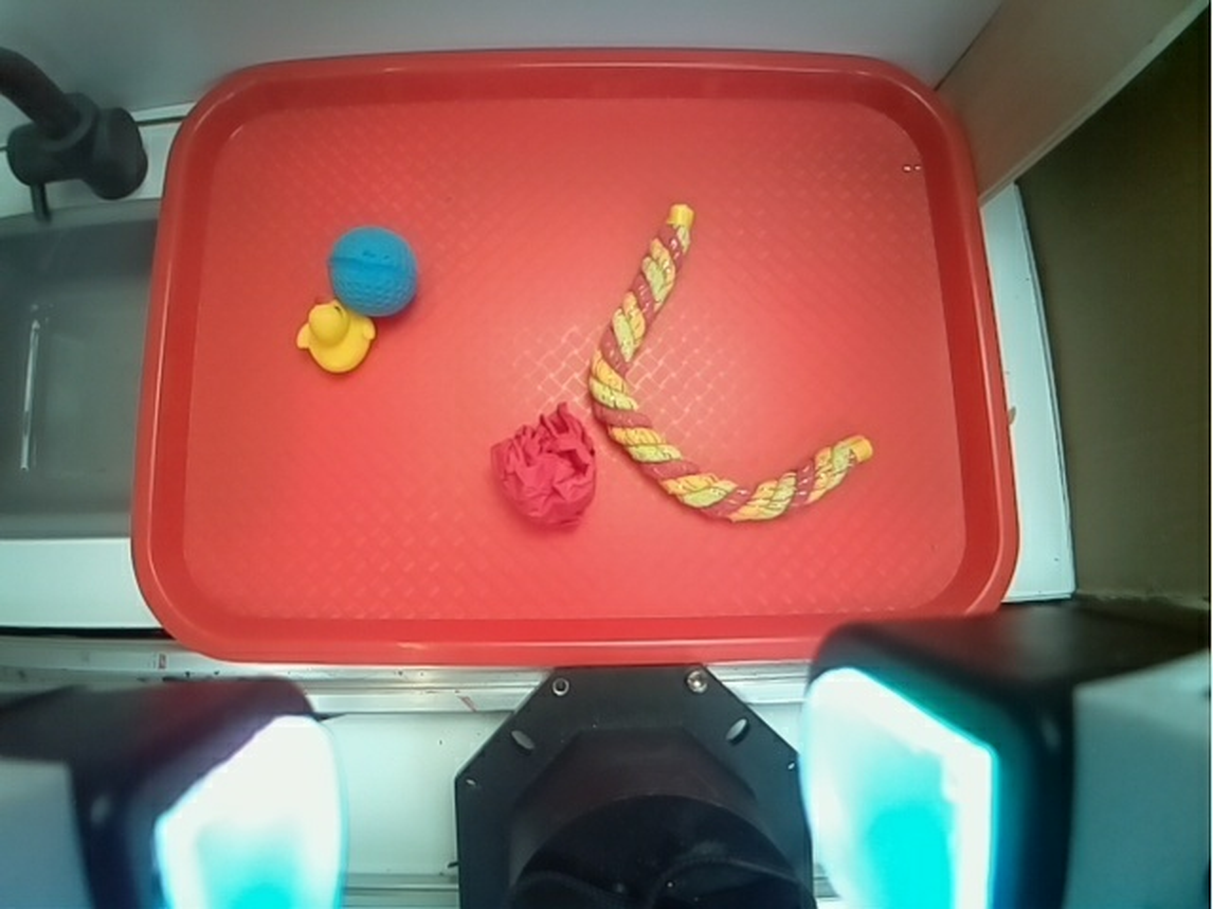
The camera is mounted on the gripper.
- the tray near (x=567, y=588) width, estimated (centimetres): 39.3
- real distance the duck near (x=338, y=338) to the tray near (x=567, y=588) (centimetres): 15.1
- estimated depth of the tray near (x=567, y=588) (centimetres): 27.8
